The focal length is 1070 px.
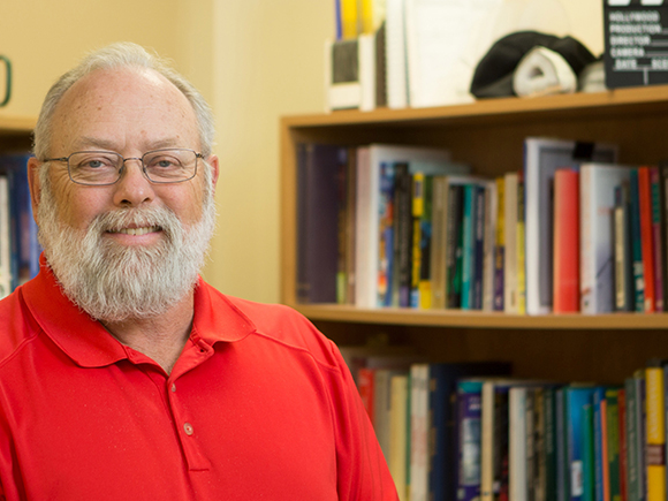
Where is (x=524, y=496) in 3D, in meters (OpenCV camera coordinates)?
(0.38, 0.49, 2.16)

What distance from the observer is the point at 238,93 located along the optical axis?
2.92m

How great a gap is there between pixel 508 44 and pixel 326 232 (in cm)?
57

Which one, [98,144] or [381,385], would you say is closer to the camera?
[98,144]

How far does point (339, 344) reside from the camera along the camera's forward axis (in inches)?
97.5

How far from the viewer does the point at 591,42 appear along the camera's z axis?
239 cm

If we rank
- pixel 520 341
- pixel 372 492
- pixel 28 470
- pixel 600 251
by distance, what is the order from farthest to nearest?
pixel 520 341, pixel 600 251, pixel 372 492, pixel 28 470

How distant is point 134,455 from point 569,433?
42.9 inches

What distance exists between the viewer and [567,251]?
6.96ft

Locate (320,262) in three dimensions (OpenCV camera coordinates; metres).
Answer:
(-0.03, 0.03, 2.38)

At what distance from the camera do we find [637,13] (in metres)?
1.98

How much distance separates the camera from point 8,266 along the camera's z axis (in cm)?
229

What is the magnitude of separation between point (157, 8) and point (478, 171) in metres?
1.01

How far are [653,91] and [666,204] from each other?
218 mm

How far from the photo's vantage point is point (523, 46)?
2.13m

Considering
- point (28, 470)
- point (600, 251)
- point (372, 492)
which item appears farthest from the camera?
point (600, 251)

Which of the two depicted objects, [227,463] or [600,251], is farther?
[600,251]

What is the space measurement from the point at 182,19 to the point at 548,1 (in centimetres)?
111

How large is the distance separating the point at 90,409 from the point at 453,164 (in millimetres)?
1356

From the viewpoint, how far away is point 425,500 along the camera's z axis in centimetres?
226

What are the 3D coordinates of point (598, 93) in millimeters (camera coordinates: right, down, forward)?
(482, -287, 2011)

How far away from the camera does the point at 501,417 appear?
221cm
